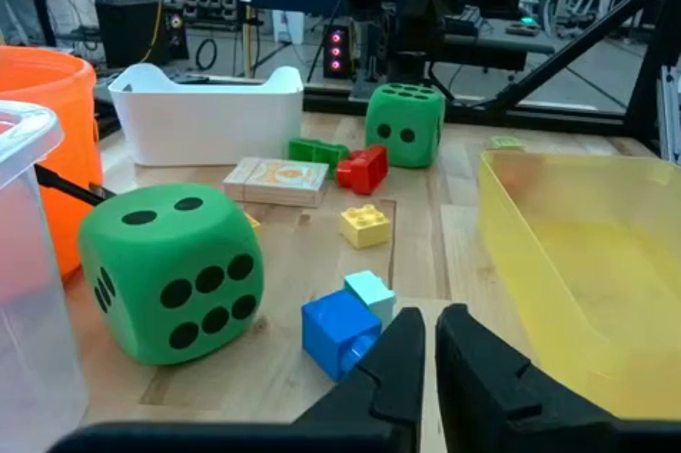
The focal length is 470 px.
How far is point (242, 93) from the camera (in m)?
0.47
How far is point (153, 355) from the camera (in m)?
0.25
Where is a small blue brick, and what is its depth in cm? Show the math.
Position in the image: (341, 326)
Opposite edges: (310, 353), (361, 302)
Apparent size = sqrt((361 - 310)**2 + (353 - 302)**2) = 72 px
Actual size ~ 4.2 cm
Distance from the camera = focal length * actual size / apparent size = 470 * 4.2 / 72 = 27.4 cm
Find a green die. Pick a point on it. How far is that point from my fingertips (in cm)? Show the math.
Where the fingertips would meet: at (427, 324), depth ~ 11.0 cm
Green die: at (172, 259), depth ~ 23.3 cm
Ahead = object depth - fingertip depth = 23.3 - 11.0 = 12.3 cm
Right of the fingertips ~ -11.7 cm
Down from the fingertips ~ -1.1 cm
Distance = sqrt(ahead**2 + right**2 + down**2) = sqrt(12.3**2 + (-11.7)**2 + (-1.1)**2) = 17.0 cm
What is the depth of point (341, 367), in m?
0.26
